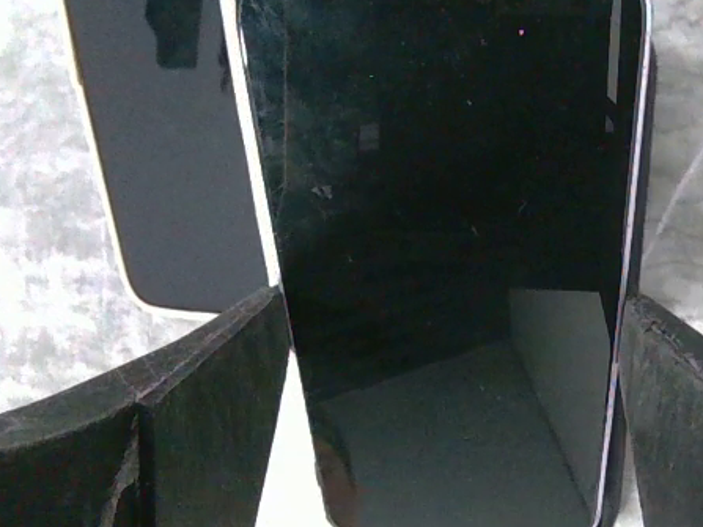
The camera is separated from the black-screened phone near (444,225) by 0.133 m.
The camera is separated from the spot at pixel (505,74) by 0.116 m.
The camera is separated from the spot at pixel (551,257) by 0.130 m.
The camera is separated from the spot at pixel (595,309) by 0.133 m.
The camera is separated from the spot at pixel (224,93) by 0.217 m.
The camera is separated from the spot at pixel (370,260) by 0.140 m.
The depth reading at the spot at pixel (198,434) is 0.107 m.
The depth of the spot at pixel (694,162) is 0.153 m.
